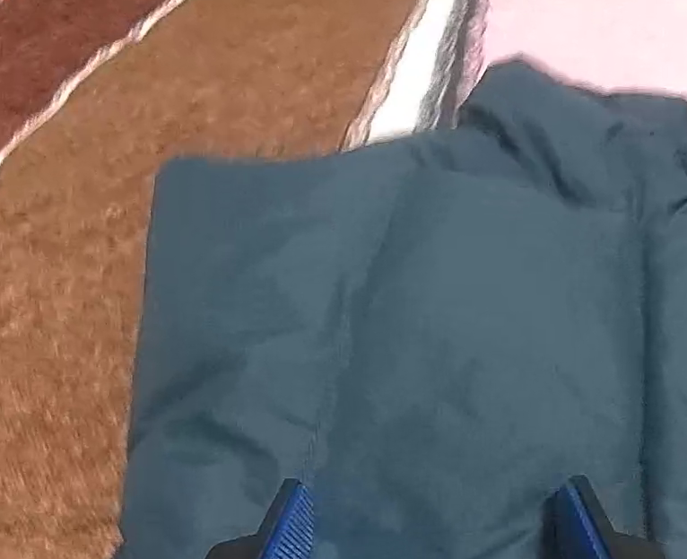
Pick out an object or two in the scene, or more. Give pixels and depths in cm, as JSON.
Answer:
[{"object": "striped blanket", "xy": [16, 271], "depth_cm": 26.1}, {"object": "dark teal puffer jacket", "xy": [526, 307], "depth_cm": 13.8}]

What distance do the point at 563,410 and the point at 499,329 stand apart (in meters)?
0.026

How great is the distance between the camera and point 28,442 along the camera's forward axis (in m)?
0.193

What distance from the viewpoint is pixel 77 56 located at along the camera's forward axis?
0.462 metres

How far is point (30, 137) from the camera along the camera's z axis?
1.191 feet

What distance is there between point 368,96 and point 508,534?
0.289 m

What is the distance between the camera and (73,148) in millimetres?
338

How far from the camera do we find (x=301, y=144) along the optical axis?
0.306m

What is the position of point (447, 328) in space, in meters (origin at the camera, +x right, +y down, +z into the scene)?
(0.026, 0.012, 0.135)

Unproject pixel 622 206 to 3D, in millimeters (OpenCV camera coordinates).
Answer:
(117, -34, 214)

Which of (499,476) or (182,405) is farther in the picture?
(182,405)

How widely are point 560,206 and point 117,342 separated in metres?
0.180

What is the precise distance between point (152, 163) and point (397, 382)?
0.238m

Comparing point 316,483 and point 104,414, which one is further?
point 104,414

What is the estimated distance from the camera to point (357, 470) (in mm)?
120

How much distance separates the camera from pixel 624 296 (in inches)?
5.51

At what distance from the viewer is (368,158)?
0.612ft

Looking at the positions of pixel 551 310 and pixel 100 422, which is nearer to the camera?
pixel 551 310
